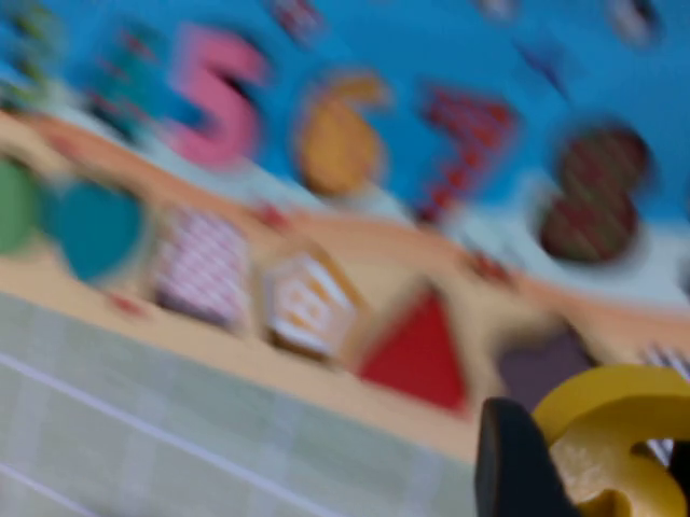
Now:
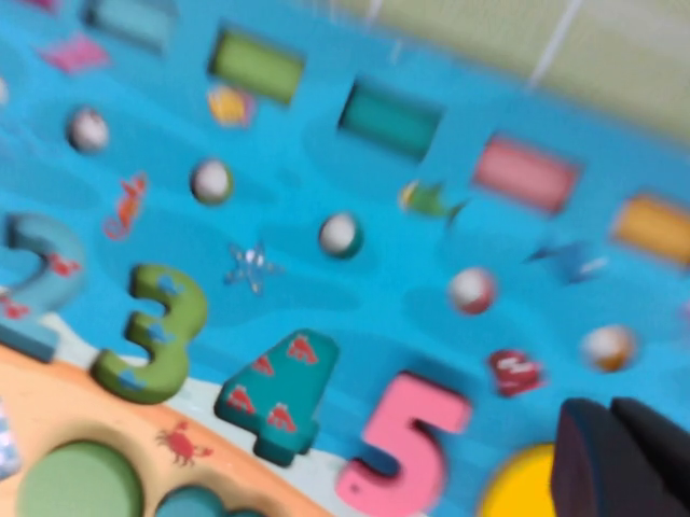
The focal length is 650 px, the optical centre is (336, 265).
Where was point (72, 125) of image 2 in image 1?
out of view
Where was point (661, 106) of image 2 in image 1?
out of view
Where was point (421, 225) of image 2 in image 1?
out of view
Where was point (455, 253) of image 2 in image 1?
out of view
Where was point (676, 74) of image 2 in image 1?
out of view
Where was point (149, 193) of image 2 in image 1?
out of view
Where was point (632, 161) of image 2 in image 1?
out of view
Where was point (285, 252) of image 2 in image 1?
out of view
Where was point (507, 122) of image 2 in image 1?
out of view
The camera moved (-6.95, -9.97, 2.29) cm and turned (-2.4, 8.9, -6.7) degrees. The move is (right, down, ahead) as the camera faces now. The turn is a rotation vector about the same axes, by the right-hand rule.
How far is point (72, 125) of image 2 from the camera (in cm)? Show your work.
Same point in image 1: out of view, so can't triangulate
Depth by eye ≈ 15.5 cm
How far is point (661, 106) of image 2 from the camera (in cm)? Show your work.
Same point in image 1: out of view, so can't triangulate
Depth by eye ≈ 14.3 cm
